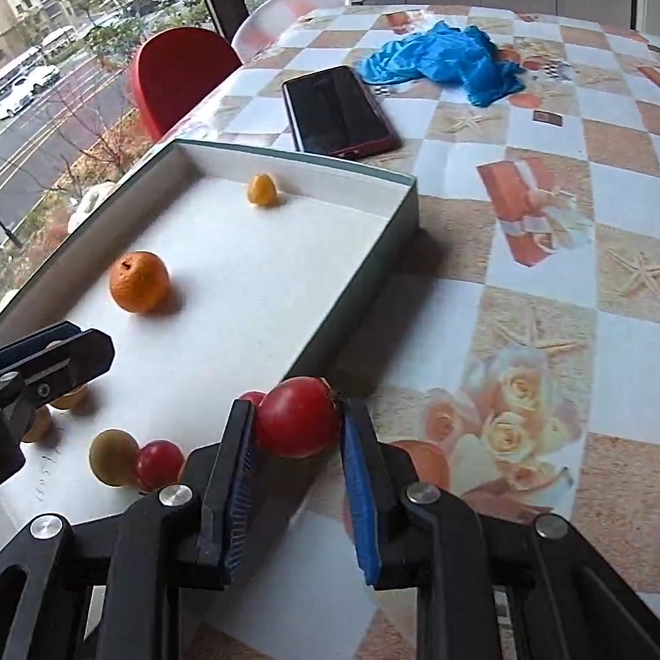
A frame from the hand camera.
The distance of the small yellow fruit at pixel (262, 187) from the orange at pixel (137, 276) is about 10.3 cm.
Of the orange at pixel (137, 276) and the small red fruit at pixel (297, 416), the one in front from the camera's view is the small red fruit.
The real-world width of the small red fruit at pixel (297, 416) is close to 2.2 cm.
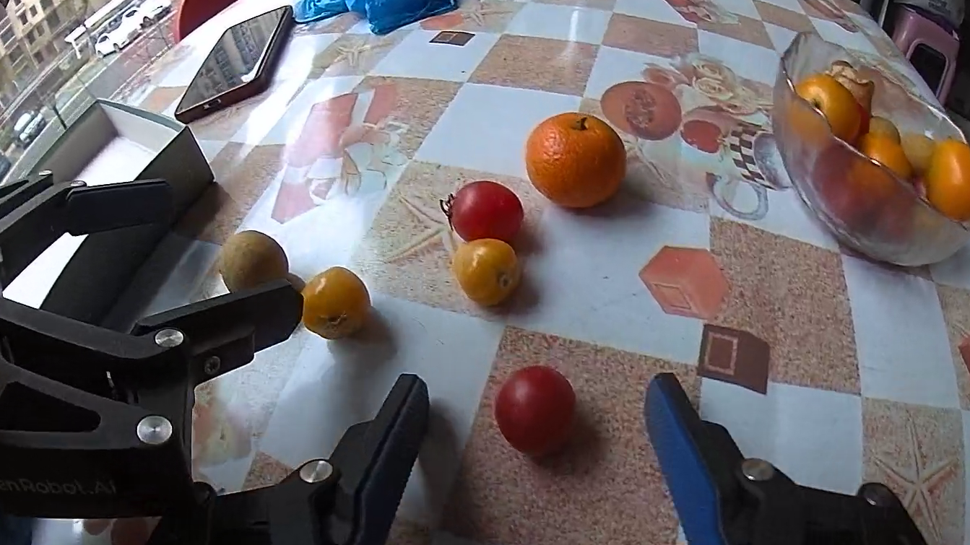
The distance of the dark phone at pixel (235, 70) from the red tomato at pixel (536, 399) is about 31.2 cm.
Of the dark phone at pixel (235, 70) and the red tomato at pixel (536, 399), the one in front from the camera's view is the red tomato.
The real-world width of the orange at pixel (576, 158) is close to 3.6 cm.
